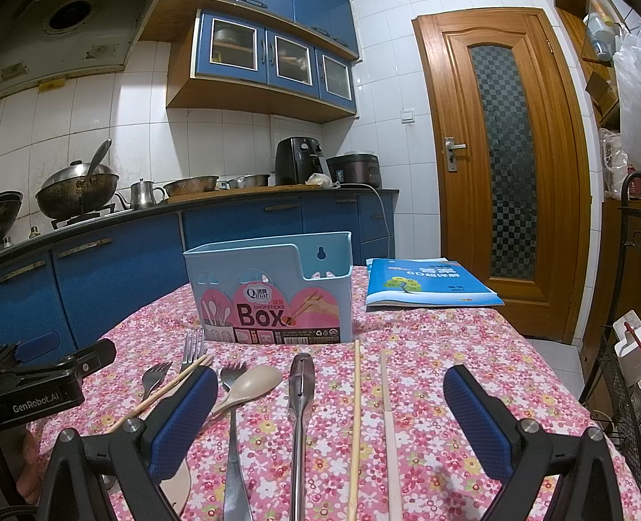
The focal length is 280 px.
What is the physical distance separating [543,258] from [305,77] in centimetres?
153.6

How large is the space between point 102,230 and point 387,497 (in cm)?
72.9

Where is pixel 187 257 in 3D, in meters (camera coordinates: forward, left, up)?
(0.290, 0.152, 0.006)

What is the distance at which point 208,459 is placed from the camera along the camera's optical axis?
0.129m

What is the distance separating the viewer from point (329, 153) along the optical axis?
5.930 ft

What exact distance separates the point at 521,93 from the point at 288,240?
146.9 centimetres

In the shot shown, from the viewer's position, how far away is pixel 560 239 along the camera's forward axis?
970mm

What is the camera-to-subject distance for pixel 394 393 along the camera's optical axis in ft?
0.603

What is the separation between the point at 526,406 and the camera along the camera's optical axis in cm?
13.3

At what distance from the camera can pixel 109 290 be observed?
532 millimetres

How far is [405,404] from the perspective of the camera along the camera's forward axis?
17.0 cm

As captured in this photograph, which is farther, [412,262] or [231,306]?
[412,262]

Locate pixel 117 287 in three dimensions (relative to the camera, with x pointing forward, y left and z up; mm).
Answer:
(549, 511, -53)

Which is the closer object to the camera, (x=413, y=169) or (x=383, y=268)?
(x=383, y=268)

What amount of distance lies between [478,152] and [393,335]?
49.32 inches

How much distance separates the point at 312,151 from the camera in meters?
1.287

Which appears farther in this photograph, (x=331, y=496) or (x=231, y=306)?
(x=231, y=306)
